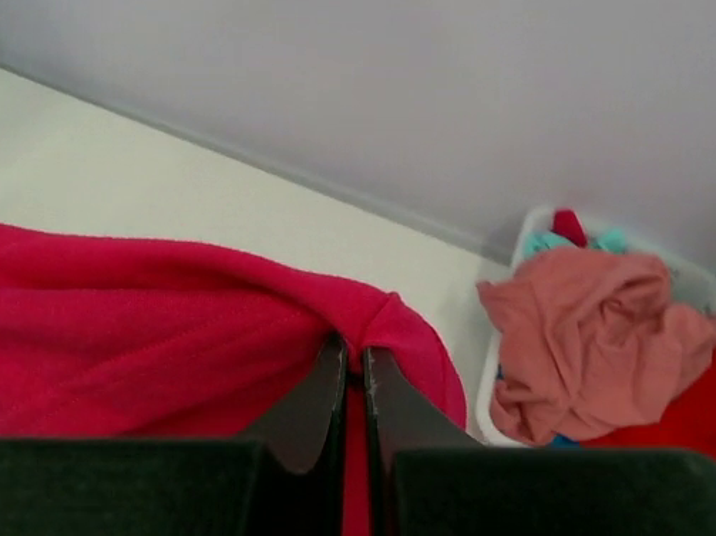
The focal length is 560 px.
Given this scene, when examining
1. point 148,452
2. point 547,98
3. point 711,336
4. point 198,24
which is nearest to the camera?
point 148,452

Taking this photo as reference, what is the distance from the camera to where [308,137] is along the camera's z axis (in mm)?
797

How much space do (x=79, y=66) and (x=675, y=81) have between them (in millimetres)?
826

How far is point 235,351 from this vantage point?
14.7 centimetres

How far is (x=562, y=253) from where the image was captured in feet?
1.955

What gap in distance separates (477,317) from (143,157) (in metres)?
0.538

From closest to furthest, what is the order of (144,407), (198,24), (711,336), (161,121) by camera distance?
(144,407) < (711,336) < (198,24) < (161,121)

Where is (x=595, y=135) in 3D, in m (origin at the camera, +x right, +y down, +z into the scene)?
(0.274, -0.152, 0.636)

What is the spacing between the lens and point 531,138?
2.193 ft

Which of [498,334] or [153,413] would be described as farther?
[498,334]

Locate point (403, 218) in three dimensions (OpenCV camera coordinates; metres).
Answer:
(0.067, -0.073, 0.823)

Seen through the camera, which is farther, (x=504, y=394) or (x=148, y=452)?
(x=504, y=394)

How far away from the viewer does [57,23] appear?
2.693 feet

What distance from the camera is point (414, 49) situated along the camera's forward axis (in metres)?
0.641

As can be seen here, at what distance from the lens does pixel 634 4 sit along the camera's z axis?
1.726 ft

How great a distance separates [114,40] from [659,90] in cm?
71.7

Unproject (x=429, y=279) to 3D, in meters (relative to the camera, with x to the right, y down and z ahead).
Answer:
(0.097, 0.016, 0.758)

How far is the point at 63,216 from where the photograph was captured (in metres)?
0.743

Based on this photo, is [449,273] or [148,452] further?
[449,273]

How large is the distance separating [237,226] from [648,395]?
0.539m

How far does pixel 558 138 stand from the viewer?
2.151 ft

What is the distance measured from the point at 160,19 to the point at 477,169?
18.43 inches

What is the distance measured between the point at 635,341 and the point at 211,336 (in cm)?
50.9
